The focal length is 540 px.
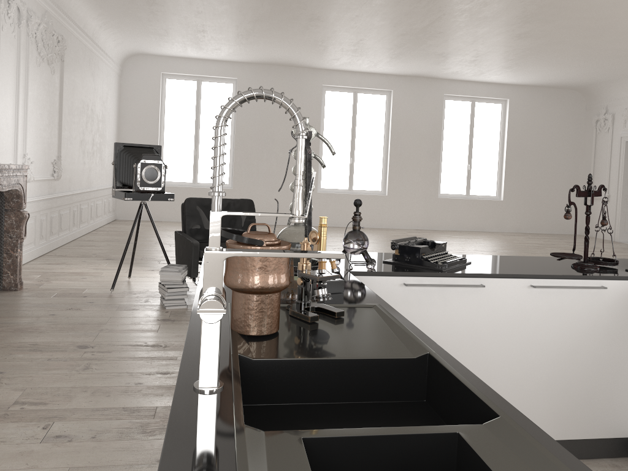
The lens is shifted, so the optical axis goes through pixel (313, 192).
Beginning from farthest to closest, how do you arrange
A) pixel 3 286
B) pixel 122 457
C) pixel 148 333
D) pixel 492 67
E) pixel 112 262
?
pixel 492 67 → pixel 112 262 → pixel 3 286 → pixel 148 333 → pixel 122 457

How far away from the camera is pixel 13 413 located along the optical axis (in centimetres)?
277

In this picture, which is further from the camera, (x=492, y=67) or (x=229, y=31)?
(x=492, y=67)

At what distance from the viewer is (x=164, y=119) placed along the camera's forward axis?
12732 mm

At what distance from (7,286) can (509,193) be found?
12.0 metres

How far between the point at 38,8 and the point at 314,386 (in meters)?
7.18

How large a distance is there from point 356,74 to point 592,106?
632 centimetres

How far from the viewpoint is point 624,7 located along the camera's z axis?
24.8ft

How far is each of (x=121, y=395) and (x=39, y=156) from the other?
200 inches

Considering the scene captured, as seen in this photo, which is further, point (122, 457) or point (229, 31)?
point (229, 31)

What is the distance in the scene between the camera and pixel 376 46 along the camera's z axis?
34.7ft

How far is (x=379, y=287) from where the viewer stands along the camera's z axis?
2.38m

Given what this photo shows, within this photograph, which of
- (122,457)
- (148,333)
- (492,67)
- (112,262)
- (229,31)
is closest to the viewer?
(122,457)

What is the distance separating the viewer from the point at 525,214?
14.2 metres

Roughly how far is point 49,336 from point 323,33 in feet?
23.9

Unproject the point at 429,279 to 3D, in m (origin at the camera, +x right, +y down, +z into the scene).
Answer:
(0.52, 0.39, 2.42)

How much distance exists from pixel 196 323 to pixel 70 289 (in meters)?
4.64

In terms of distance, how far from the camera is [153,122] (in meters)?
12.5

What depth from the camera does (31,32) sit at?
6.59 m

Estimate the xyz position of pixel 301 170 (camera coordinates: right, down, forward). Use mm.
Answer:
(-24, -41, 1044)

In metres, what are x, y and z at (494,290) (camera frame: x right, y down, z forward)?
(0.82, 0.45, 2.47)

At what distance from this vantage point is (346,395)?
49.9 inches

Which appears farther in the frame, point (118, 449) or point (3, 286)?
point (3, 286)
